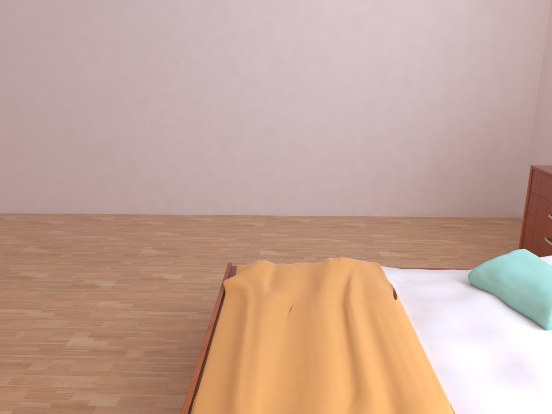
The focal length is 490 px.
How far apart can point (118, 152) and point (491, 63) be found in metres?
3.03

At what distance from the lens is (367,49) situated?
12.3 ft

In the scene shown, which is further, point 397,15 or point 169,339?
point 397,15

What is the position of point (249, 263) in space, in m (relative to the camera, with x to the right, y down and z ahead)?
(-0.17, 0.36, 3.13)

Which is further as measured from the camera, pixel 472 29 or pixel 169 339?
pixel 472 29

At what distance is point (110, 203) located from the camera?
13.6 ft

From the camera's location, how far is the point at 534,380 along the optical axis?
1.46 metres

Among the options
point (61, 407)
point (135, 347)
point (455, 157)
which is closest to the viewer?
point (61, 407)

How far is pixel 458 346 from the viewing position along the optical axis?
163 cm

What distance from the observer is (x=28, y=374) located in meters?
2.01

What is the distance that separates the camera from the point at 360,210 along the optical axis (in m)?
4.09

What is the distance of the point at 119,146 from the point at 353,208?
2.00 m

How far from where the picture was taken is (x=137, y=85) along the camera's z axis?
152 inches

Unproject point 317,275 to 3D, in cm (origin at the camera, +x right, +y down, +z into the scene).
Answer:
(18, 30, 215)

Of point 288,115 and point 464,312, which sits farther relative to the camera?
point 288,115

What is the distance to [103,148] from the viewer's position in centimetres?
401

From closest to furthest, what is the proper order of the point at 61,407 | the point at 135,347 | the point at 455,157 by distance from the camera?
the point at 61,407
the point at 135,347
the point at 455,157

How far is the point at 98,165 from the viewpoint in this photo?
4.05 meters

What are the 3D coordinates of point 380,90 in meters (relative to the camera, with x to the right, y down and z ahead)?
(0.81, -0.91, 3.82)

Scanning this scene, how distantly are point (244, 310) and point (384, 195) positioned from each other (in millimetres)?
2478

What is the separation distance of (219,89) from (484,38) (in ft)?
6.76

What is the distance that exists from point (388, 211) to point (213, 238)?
150cm

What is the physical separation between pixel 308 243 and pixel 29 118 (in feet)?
8.13
